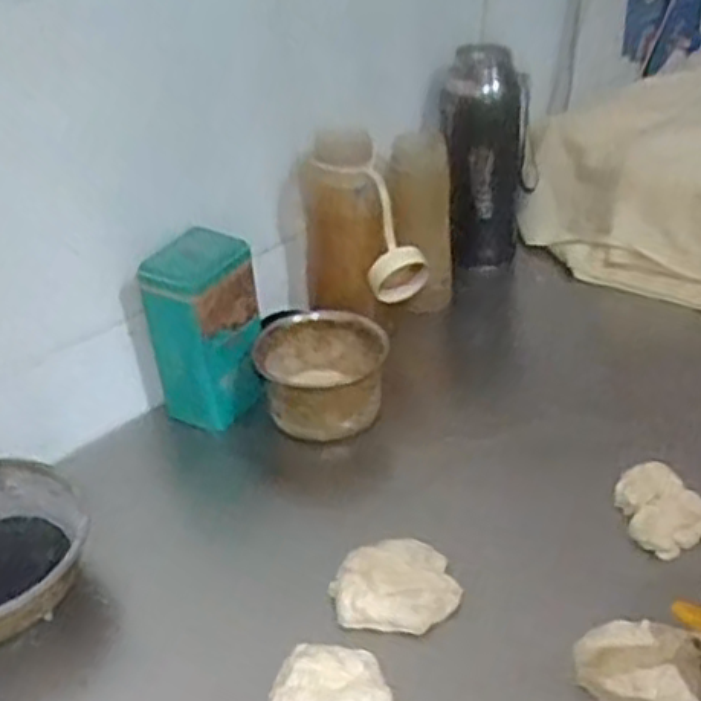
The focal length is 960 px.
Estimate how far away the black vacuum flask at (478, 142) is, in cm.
97.7
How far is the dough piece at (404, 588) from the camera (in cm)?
75.9
